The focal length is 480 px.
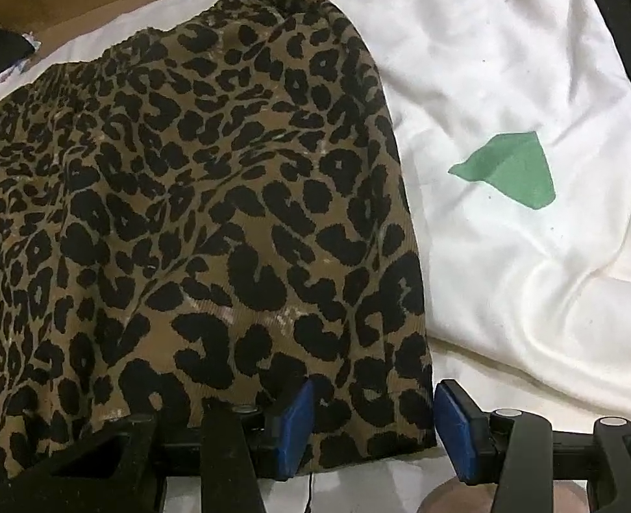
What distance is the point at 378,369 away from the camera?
0.181m

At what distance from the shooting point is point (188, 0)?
1.440 ft

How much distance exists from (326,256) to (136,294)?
0.372ft

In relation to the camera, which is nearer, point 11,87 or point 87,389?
point 87,389

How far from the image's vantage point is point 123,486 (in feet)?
0.210

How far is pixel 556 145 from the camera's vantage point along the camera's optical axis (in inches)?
8.07

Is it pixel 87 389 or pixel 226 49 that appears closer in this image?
pixel 87 389

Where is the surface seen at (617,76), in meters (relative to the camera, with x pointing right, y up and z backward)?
(0.153, 0.097, -0.203)

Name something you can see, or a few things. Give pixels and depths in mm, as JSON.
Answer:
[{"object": "printed sheet", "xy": [517, 62], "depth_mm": 243}]

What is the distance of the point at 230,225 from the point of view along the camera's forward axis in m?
0.213

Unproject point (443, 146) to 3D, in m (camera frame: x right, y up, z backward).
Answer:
(0.064, 0.056, -0.235)

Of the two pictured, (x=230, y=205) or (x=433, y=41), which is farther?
(x=433, y=41)

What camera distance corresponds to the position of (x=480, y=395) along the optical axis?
0.561 feet

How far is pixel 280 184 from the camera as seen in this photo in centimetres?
23.0

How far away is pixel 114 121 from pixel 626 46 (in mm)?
308

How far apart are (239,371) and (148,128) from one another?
0.188 m

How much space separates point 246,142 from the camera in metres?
0.283

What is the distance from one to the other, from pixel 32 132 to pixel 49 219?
16.5 cm
